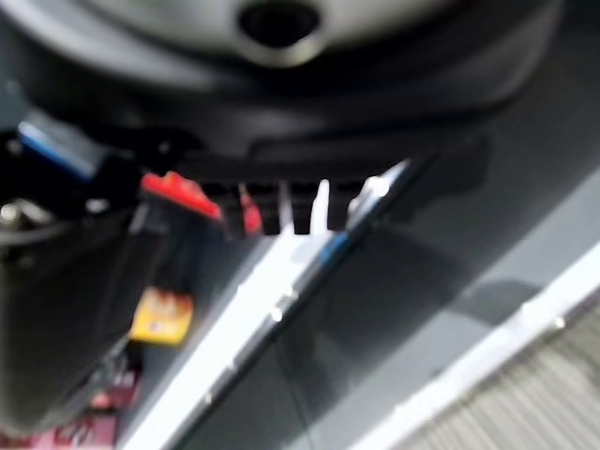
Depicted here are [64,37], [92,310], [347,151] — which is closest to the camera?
[64,37]

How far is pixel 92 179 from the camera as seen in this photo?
0.075m

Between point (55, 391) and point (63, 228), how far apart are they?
0.064 metres

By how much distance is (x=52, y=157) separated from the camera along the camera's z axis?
72 millimetres

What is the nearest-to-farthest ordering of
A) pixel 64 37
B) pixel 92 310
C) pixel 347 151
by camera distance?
pixel 64 37
pixel 347 151
pixel 92 310

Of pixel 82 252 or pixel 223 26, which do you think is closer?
pixel 223 26

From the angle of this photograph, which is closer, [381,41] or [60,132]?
[381,41]

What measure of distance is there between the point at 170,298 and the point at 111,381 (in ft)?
0.890

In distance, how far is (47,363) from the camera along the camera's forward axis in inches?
3.33

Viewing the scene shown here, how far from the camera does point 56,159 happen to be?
72mm

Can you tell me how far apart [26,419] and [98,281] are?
0.181ft

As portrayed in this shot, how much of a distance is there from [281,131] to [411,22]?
2.6 cm

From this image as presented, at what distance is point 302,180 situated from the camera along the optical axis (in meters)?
0.080

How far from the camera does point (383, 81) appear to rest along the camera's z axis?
0.151 ft

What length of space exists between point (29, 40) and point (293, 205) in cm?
9.5

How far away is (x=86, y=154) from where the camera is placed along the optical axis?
7.3 centimetres

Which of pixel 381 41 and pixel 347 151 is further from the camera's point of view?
pixel 347 151

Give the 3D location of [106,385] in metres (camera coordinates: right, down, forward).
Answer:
(-0.079, 0.062, 0.116)

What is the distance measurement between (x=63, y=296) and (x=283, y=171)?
69mm

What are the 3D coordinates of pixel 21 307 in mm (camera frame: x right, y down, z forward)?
(-68, 18, 69)

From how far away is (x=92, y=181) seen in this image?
0.075 metres

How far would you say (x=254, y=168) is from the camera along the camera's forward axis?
0.071 meters

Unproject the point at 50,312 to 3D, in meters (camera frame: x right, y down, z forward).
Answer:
(-0.067, 0.021, 0.076)
